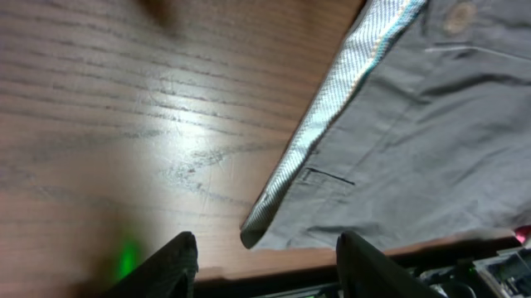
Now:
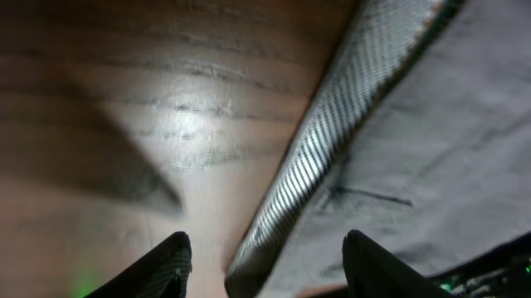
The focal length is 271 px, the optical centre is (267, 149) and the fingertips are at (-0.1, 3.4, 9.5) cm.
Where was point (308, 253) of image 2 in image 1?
[295, 208]
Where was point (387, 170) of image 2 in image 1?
[338, 160]
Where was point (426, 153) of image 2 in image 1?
[358, 152]
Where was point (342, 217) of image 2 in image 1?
[315, 187]
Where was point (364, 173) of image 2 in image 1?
[326, 161]
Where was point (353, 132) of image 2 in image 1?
[320, 138]
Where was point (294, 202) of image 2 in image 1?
[289, 177]
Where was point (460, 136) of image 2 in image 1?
[374, 144]
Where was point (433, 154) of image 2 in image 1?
[362, 153]
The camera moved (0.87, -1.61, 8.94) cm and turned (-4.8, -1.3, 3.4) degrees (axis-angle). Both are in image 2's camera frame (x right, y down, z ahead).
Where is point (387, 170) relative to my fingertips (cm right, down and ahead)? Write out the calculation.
Same point in image 1: (338, 160)
Lens distortion: small
Without the rotation = (338, 160) rotated by (4.8, 1.3, -3.4) degrees = (345, 133)
Shift in x = 345 − 387 = -42 px
Pixels from centre = 345 − 267 = 78 px
Depth = (focal length × move right − pixels from centre × move ahead) / shift = (271 × 0.87 − 78 × 8.94) / (-42) = (235.77 − 697.32) / (-42) = -461.55 / (-42) = 11.0 cm
Right of the camera = (x − centre x) × depth / focal length = (387 − 267) × 11.0 / 271 = 4.9 cm
Down from the camera = (y − centre y) × depth / focal length = (170 − 149) × 11.0 / 271 = 0.9 cm
From the fingertips = (right, down, depth) − fingertips = (4.9, 0.9, 11.0) − (-0.1, 3.4, 9.5) = (5.0, -2.5, 1.5) cm
Between the fingers? no
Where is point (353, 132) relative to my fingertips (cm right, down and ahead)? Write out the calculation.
Same point in image 1: (320, 138)
Lens distortion: small
Without the rotation = (320, 138) rotated by (4.8, 1.3, -3.4) degrees = (325, 112)
Shift in x = 325 − 353 = -28 px
Pixels from centre = 325 − 267 = 58 px
Depth = (focal length × move right − pixels from centre × move ahead) / shift = (271 × 0.87 − 58 × 8.94) / (-28) = (235.77 − 518.52) / (-28) = -282.75 / (-28) = 10.1 cm
Right of the camera = (x − centre x) × depth / focal length = (353 − 267) × 10.1 / 271 = 3.2 cm
Down from the camera = (y − centre y) × depth / focal length = (132 − 149) × 10.1 / 271 = -0.6 cm
From the fingertips = (right, down, depth) − fingertips = (3.2, -0.6, 10.1) − (-0.1, 3.4, 9.5) = (3.3, -4.0, 0.6) cm
Between the fingers? no
